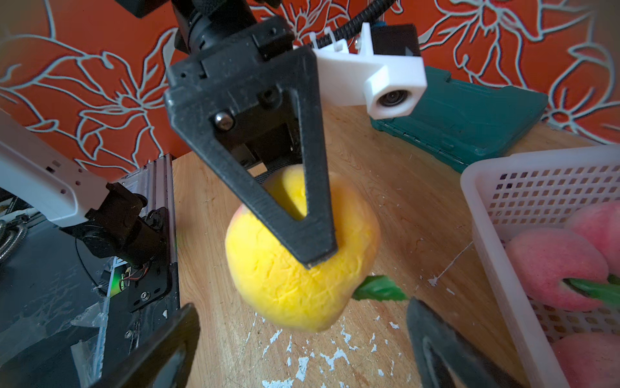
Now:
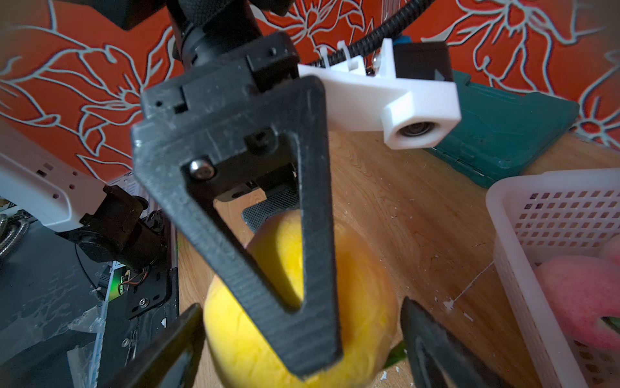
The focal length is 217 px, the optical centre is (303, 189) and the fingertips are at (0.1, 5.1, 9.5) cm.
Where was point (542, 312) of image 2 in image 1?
[509, 278]
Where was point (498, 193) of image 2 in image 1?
[471, 175]
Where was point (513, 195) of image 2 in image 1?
[485, 176]
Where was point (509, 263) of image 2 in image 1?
[480, 236]
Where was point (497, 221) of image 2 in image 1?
[470, 200]
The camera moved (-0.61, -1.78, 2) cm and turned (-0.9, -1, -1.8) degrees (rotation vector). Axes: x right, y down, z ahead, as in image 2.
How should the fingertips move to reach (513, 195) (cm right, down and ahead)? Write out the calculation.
Match in image 1: (485, 176)
Lens distortion: small
Corrected for the turn = (485, 176) rotated by (0.9, 1, 1.8) degrees = (492, 178)
Shift in x = 492 - 513 = -21 px
Pixels from centre = 492 - 303 = 189 px
Depth = (focal length * move right - pixels from centre * move ahead) / shift = (217 * (-0.61) - 189 * 2) / (-21) = (-132.37 - 378) / (-21) = -510.37 / (-21) = 24.3 cm
Right of the camera = (x - centre x) * depth / focal length = (513 - 303) * 24.3 / 217 = 23.5 cm
Down from the camera = (y - centre y) * depth / focal length = (195 - 189) * 24.3 / 217 = 0.7 cm
Offset = (right, down, depth) - fingertips = (23.5, 0.7, 24.3) - (0.1, 5.1, 9.5) = (23.4, -4.4, 14.8) cm
Between the fingers? no
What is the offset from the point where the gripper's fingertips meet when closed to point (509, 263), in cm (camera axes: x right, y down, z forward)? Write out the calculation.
Match in image 1: (480, 236)
Lens distortion: small
Corrected for the turn = (480, 236) rotated by (0.9, 1, 1.8) degrees = (484, 239)
Shift in x = 484 - 509 = -25 px
Pixels from centre = 484 - 303 = 181 px
Depth = (focal length * move right - pixels from centre * move ahead) / shift = (217 * (-0.61) - 181 * 2) / (-25) = (-132.37 - 362) / (-25) = -494.37 / (-25) = 19.8 cm
Right of the camera ≈ 18.8 cm
Down from the camera ≈ 6.3 cm
Offset = (right, down, depth) - fingertips = (18.8, 6.3, 19.8) - (0.1, 5.1, 9.5) = (18.7, 1.2, 10.3) cm
Between the fingers? no
